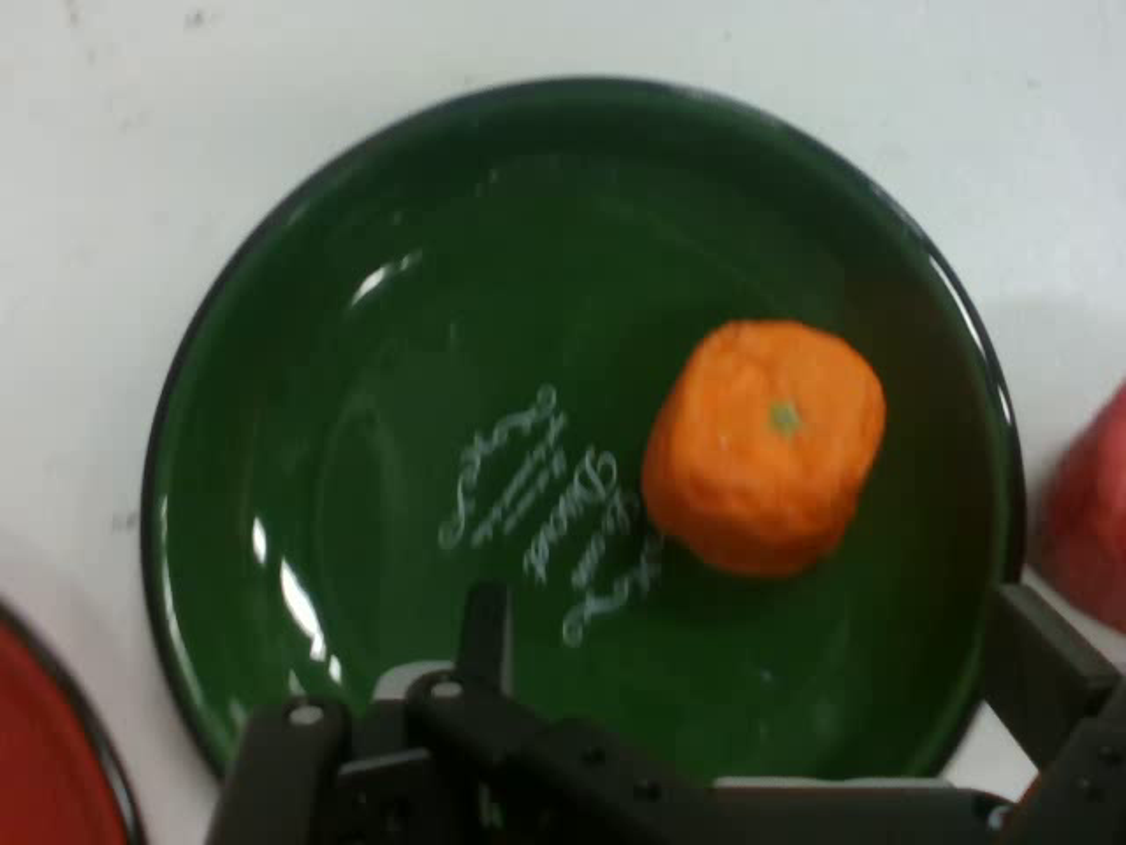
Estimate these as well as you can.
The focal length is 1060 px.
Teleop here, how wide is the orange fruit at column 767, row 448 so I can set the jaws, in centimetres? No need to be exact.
I'd say 5 centimetres.

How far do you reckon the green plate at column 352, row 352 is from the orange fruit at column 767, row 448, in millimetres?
Best guess: 130 millimetres.

